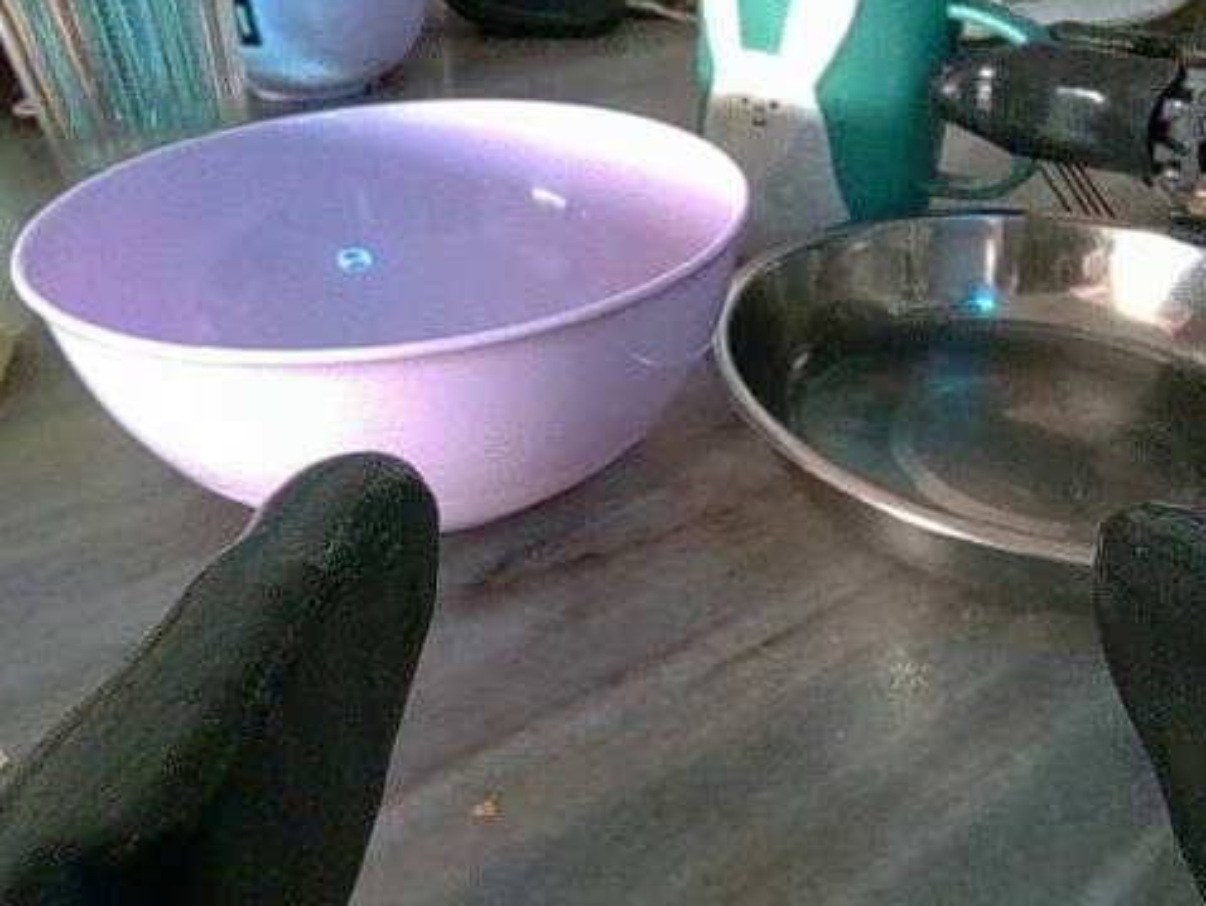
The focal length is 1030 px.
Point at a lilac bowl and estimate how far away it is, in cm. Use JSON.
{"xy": [465, 286], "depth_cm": 26.1}
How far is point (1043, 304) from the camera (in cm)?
28.8
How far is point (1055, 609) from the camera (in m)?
0.198
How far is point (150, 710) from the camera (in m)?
0.060
